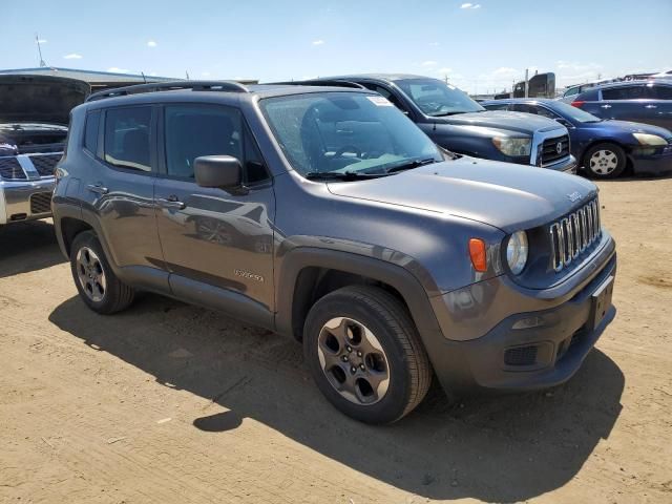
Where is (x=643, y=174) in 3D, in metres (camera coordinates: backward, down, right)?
(-10.34, -1.40, 5.57)

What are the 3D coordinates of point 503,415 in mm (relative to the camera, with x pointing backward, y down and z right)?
(-3154, 904, 927)

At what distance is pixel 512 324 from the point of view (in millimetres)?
2615

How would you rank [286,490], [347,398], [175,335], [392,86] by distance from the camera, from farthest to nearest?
1. [392,86]
2. [175,335]
3. [347,398]
4. [286,490]

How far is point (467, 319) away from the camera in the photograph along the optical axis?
263 centimetres

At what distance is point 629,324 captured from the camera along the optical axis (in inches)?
164

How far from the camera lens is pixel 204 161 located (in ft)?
10.6

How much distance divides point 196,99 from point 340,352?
195 centimetres

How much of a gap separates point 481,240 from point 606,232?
147 centimetres

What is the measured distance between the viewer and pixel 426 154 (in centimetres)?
389

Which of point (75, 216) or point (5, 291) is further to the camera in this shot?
point (5, 291)

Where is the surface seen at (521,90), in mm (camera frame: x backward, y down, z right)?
(-23938, -6770, 7784)

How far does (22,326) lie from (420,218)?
383 centimetres

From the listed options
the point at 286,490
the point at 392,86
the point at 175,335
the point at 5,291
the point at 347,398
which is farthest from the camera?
the point at 392,86

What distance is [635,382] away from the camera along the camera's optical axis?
3.39 metres

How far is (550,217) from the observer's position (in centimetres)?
283

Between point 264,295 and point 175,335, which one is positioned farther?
point 175,335

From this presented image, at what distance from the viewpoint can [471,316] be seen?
8.59ft

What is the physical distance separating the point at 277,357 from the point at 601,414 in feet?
6.76

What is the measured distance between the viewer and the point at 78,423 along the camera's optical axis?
10.8 feet

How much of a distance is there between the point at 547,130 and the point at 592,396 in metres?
4.72

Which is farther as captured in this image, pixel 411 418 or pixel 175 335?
pixel 175 335

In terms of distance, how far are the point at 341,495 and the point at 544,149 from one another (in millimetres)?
5727
